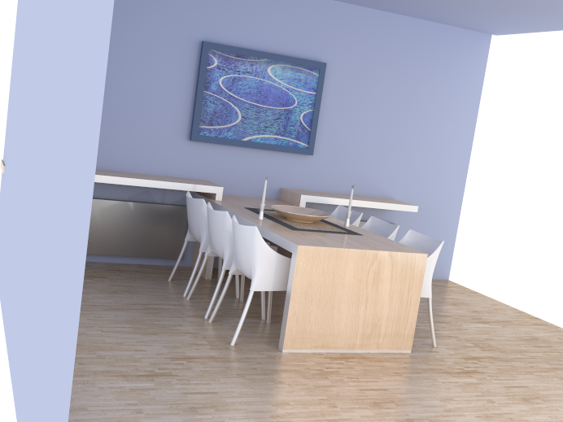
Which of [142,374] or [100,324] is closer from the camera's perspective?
[142,374]

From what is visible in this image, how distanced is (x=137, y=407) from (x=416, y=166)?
4873mm

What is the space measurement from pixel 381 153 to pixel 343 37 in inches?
49.0

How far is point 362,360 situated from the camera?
15.7ft

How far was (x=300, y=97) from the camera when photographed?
693 centimetres

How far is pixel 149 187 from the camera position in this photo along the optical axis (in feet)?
21.5

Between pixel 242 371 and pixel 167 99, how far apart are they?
10.1 feet

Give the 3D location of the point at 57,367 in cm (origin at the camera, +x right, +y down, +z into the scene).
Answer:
(-69, 48, 219)

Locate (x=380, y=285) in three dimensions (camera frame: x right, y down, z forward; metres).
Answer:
(0.67, 0.51, 4.93)

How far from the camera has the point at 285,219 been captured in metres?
5.76

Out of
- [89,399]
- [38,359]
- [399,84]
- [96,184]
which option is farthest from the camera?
[399,84]

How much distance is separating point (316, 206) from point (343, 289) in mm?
2519

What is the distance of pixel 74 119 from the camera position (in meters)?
2.27

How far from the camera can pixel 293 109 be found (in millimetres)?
6923

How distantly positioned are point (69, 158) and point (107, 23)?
60 cm

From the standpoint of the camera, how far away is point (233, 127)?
264 inches

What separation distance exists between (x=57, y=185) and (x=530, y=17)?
5243 millimetres

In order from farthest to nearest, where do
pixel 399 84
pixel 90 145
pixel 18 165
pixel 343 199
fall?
pixel 399 84 > pixel 343 199 > pixel 18 165 > pixel 90 145

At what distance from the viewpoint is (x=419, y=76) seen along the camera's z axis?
750 centimetres

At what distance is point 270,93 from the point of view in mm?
6800

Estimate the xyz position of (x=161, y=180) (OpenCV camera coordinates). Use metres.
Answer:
(-1.03, -0.26, 6.14)

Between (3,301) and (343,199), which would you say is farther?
(343,199)

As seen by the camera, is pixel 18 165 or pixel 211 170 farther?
pixel 211 170
